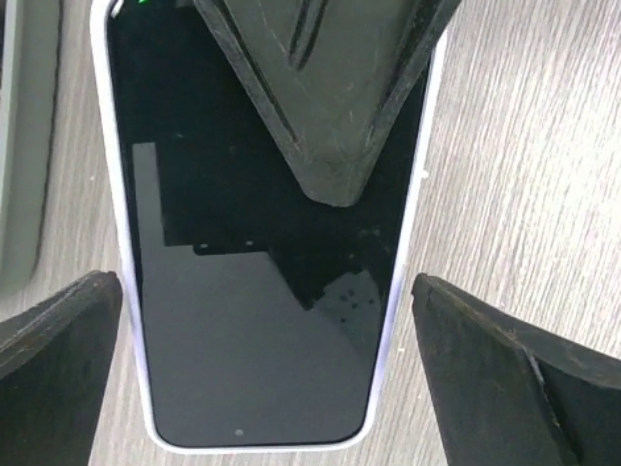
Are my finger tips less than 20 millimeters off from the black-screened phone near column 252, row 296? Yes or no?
Yes.
